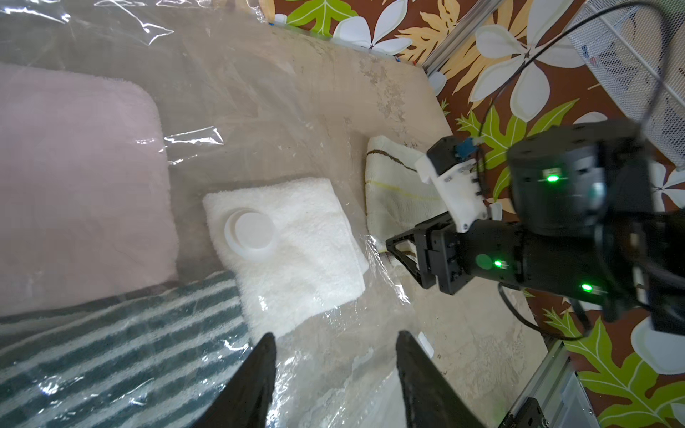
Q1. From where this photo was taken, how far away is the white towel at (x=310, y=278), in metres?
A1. approximately 0.260 m

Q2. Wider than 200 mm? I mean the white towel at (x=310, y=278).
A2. no

